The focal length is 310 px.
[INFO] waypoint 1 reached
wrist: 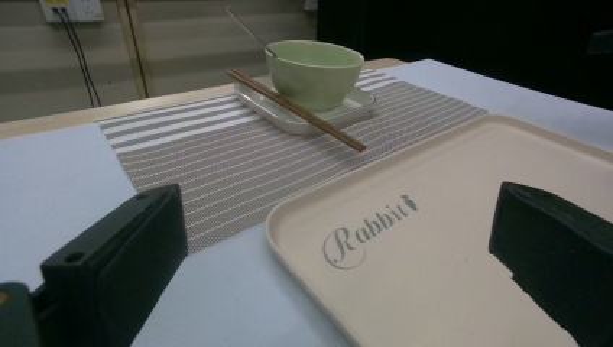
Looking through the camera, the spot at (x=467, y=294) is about 19.3 cm away.
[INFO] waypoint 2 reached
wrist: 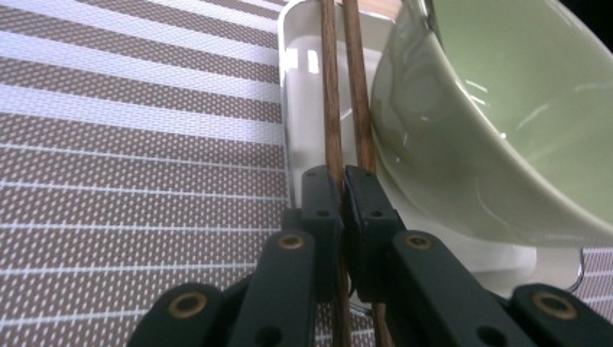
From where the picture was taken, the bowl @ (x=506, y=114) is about 16.6 cm away.
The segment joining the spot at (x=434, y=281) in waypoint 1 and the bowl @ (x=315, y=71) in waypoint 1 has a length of 24.0 cm.
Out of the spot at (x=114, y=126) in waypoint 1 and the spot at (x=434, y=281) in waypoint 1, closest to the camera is the spot at (x=434, y=281) in waypoint 1.
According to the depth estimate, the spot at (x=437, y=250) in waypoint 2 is 6.7 cm from the camera.
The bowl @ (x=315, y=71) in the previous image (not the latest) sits 34.1 cm from the camera.
